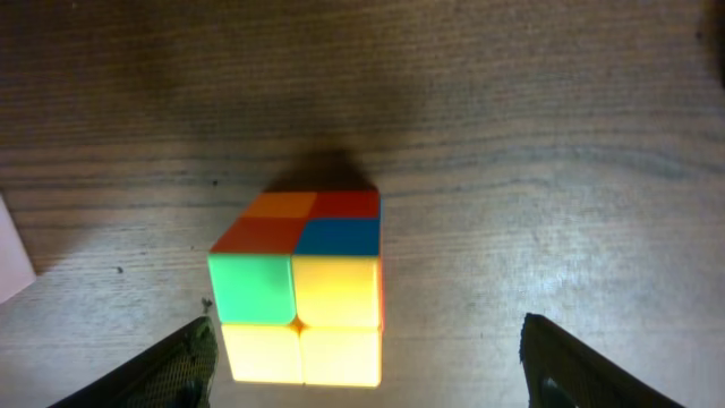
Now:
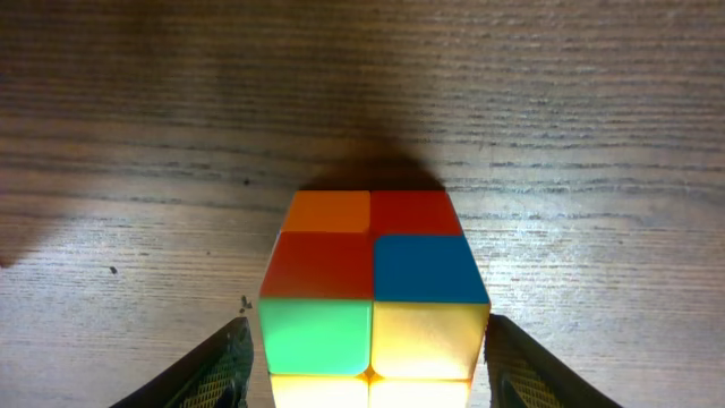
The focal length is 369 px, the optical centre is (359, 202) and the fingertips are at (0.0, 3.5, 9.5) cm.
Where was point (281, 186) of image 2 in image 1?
[241, 183]
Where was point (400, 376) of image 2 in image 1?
[322, 325]
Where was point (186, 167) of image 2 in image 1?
[169, 175]
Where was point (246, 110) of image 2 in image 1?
[208, 124]
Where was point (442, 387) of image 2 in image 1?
[358, 334]
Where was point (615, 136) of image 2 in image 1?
[502, 111]
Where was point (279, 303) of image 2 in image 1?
[222, 257]
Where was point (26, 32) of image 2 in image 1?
[52, 84]
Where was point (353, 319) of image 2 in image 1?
[278, 271]
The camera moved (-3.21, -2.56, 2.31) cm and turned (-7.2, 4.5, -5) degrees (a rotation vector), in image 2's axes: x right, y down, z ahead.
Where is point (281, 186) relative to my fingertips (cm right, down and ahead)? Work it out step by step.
Match in image 1: (241, 183)
Lens distortion: small
Corrected for the turn = (241, 183) rotated by (7.2, -4.5, 5) degrees = (210, 123)
Shift in x = 210 - 281 = -71 px
Pixels from centre = 210 - 359 = -149 px
Depth = (focal length * move right - pixels from centre * move ahead) / shift = (369 * (-3.21) - (-149) * 2.31) / (-71) = (-1184.49 - (-344.19)) / (-71) = -840.3 / (-71) = 11.8 cm
Right of the camera = (x - centre x) * depth / focal length = (281 - 359) * 11.8 / 369 = -2.5 cm
Down from the camera = (y - centre y) * depth / focal length = (186 - 202) * 11.8 / 369 = -0.5 cm
From the fingertips = (right, down, depth) - fingertips = (-2.5, -0.5, 11.8) - (0.0, 3.5, 9.5) = (-2.5, -4.0, 2.3) cm
Between the fingers? no
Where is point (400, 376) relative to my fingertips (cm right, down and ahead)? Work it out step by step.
Match in image 1: (322, 325)
Lens distortion: small
Corrected for the turn = (322, 325) rotated by (7.2, -4.5, 5) degrees = (286, 272)
Shift in x = 286 - 400 = -114 px
Pixels from centre = 286 - 359 = -73 px
Depth = (focal length * move right - pixels from centre * move ahead) / shift = (369 * (-3.21) - (-73) * 2.31) / (-114) = (-1184.49 - (-168.63)) / (-114) = -1015.86 / (-114) = 8.9 cm
Right of the camera = (x - centre x) * depth / focal length = (400 - 359) * 8.9 / 369 = 1.0 cm
Down from the camera = (y - centre y) * depth / focal length = (376 - 202) * 8.9 / 369 = 4.2 cm
From the fingertips = (right, down, depth) - fingertips = (1.0, 4.2, 8.9) - (0.0, 3.5, 9.5) = (1.0, 0.7, -0.6) cm
Between the fingers? yes
